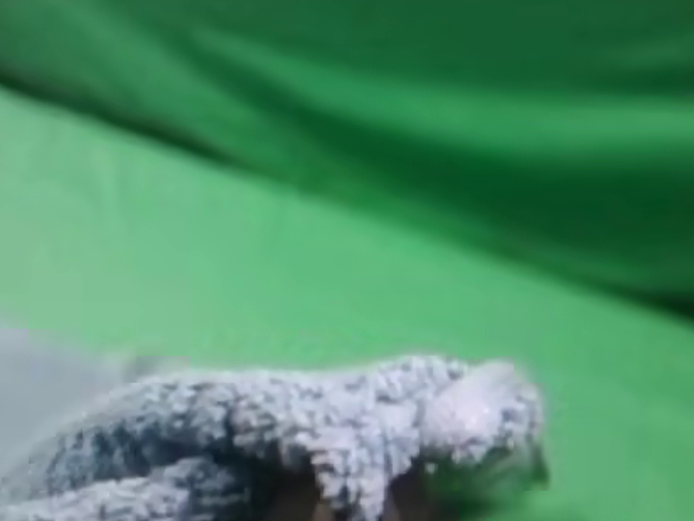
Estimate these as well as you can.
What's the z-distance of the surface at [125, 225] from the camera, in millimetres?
547

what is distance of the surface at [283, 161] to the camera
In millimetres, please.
529

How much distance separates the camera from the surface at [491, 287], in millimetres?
521

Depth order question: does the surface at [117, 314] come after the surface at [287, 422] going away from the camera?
yes

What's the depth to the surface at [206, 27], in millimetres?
467

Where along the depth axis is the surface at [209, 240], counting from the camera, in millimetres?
541

